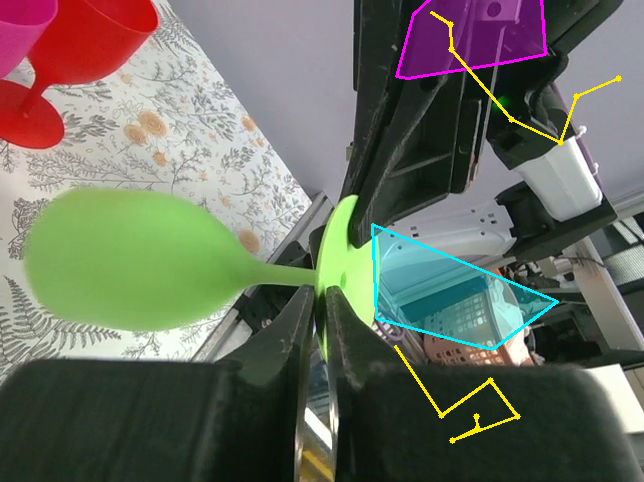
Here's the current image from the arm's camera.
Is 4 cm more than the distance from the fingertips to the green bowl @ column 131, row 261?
No.

